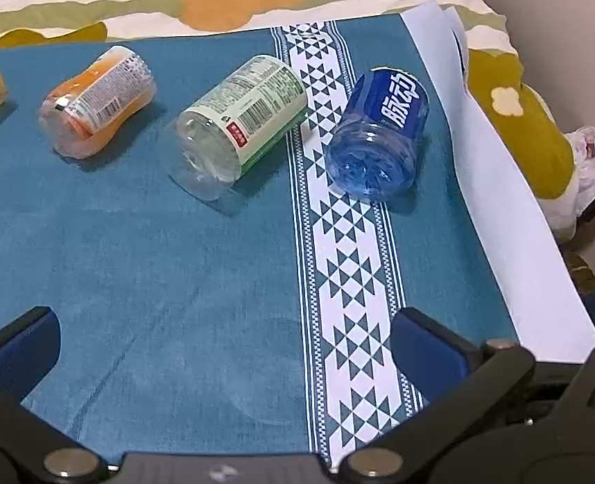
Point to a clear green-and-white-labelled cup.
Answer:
[243,124]

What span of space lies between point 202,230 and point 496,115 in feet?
1.342

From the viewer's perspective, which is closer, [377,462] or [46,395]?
[377,462]

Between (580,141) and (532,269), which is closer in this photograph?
(532,269)

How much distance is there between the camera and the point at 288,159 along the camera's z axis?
38.6 centimetres

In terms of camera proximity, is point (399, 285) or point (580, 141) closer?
point (399, 285)

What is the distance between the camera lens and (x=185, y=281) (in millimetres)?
332

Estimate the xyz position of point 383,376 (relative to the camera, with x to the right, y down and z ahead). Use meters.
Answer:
(0.053, 0.081, 0.304)

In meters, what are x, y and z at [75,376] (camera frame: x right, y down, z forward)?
(-0.134, 0.086, 0.291)

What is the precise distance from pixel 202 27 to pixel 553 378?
787 millimetres

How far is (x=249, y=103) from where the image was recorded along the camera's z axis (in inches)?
13.07

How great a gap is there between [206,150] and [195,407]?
171 mm

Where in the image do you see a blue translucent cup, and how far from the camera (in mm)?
(381, 138), 322 mm

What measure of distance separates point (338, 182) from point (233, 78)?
106 millimetres

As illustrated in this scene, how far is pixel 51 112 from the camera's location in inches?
13.25

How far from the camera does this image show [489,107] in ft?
1.910

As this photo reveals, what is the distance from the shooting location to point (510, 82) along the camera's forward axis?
61.2cm

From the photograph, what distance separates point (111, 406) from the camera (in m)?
0.283

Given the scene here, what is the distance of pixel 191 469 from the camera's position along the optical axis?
0.058m
